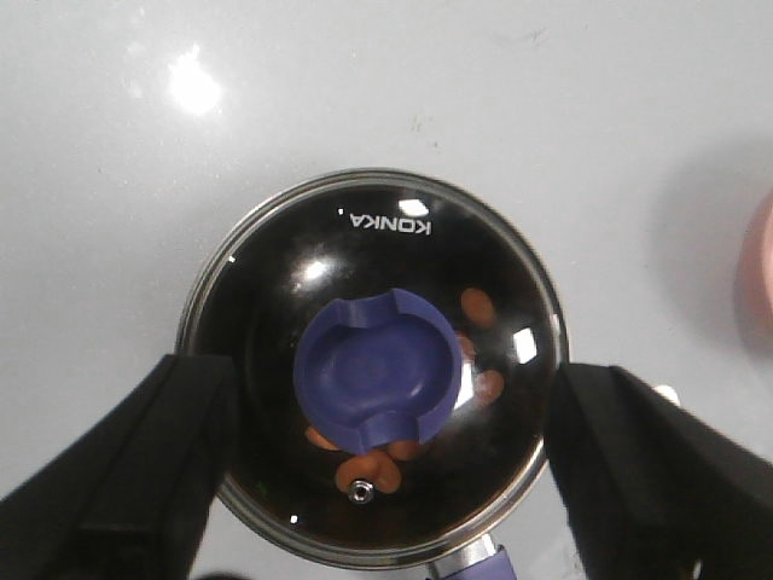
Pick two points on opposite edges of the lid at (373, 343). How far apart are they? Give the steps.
Physical span ≈ 17.0 cm
Endpoints: (325, 177), (434, 555)
Span in pixels = sqrt((434 - 325)^2 + (555 - 177)^2) = 393 px
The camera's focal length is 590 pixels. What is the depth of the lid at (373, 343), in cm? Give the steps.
Distance from the camera = focal length * physical span / span in pixels = 590 * 17.0 / 393 = 25.5 cm
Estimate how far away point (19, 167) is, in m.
0.350
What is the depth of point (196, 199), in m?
0.352
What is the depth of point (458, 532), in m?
0.252
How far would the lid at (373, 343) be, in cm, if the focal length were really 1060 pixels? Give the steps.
Distance from the camera = focal length * physical span / span in pixels = 1060 * 17.0 / 393 = 45.9 cm
